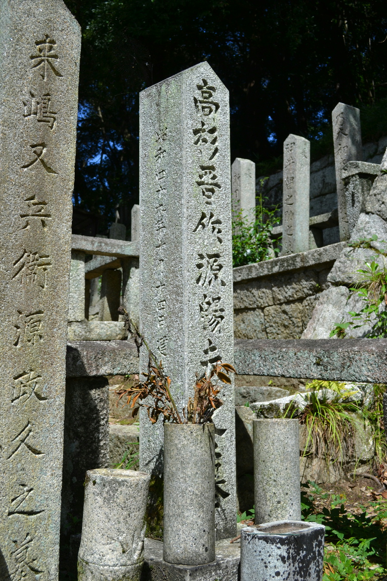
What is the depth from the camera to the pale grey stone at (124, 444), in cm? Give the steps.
Edges: (124, 425), (123, 468)
Real size parallel to the image plane ≈ 32.9 cm
Size in the image = √((124 − 123)² + (468 − 425)²) = 43 px
Focal length ≈ 520 px
Depth = focal length × real size ÷ size in the image = 520 × 32.9 ÷ 43 = 397.9 cm
